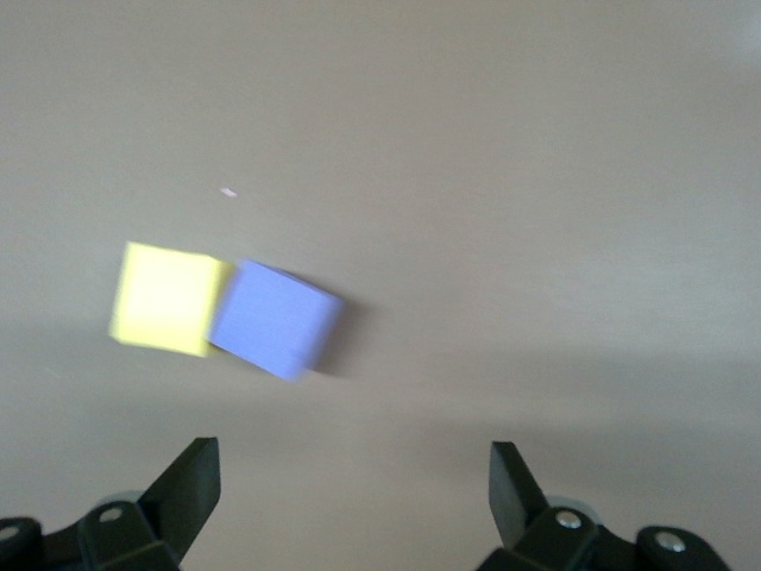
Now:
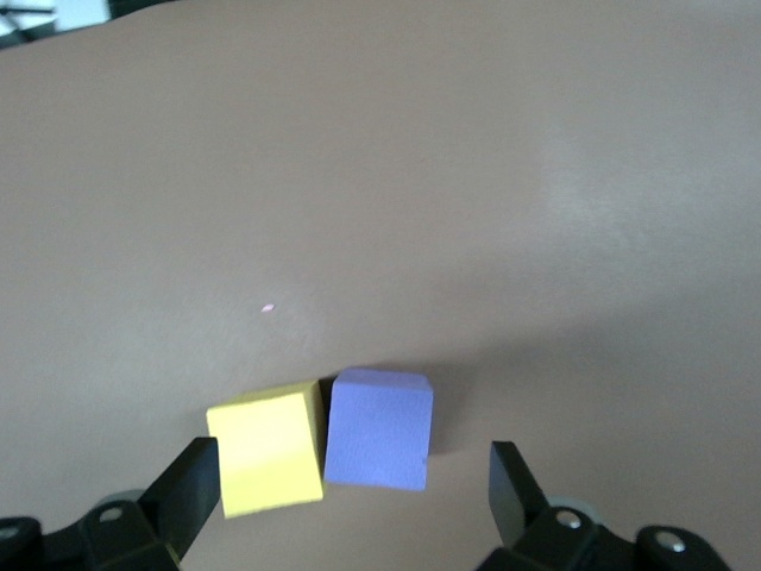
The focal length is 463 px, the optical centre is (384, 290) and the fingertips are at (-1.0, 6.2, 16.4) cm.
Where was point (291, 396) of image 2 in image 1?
[206, 258]
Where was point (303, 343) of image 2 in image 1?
[246, 232]
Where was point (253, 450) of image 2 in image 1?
[158, 293]
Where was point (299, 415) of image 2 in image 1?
[206, 277]
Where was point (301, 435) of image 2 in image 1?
[201, 295]
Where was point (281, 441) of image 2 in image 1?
[182, 294]
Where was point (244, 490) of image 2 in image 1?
[139, 326]
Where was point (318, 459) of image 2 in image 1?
[207, 321]
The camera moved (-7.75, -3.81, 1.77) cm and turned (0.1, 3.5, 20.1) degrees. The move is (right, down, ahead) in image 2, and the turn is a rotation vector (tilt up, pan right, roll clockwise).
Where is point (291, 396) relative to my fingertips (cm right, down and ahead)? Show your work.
Match in image 1: (206, 258)
Lens distortion: small
Without the rotation = (206, 258) rotated by (-0.1, -3.5, -20.1) degrees = (173, 328)
Shift in x = 173 - 291 = -118 px
Pixels from centre = 173 - 384 = -211 px
Depth = (focal length × move right - pixels from centre × move ahead) / shift = (463 × (-7.75) - (-211) × 1.77) / (-118) = (-3588.25 - (-373.47)) / (-118) = -3214.78 / (-118) = 27.2 cm
Right of the camera = (x - centre x) × depth / focal length = (291 - 384) × 27.2 / 463 = -5.5 cm
Down from the camera = (y - centre y) × depth / focal length = (396 - 290) × 27.2 / 463 = 6.2 cm
Offset = (right, down, depth) - fingertips = (-5.5, 6.2, 27.2) - (-1.0, 6.2, 16.4) = (-4.5, 0.0, 10.8) cm
Would closing now pinch that exact spot? no
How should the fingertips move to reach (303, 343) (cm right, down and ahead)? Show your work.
Match in image 1: (246, 232)
Lens distortion: small
Without the rotation = (246, 232) rotated by (-0.1, -3.5, -20.1) degrees = (203, 289)
Shift in x = 203 - 303 = -100 px
Pixels from centre = 203 - 384 = -181 px
Depth = (focal length × move right - pixels from centre × move ahead) / shift = (463 × (-7.75) - (-181) × 1.77) / (-100) = (-3588.25 - (-320.37)) / (-100) = -3267.88 / (-100) = 32.7 cm
Right of the camera = (x - centre x) × depth / focal length = (303 - 384) × 32.7 / 463 = -5.7 cm
Down from the camera = (y - centre y) × depth / focal length = (343 - 290) × 32.7 / 463 = 3.7 cm
Offset = (right, down, depth) - fingertips = (-5.7, 3.7, 32.7) - (-1.0, 6.2, 16.4) = (-4.7, -2.5, 16.3) cm
Would closing now pinch that exact spot? no
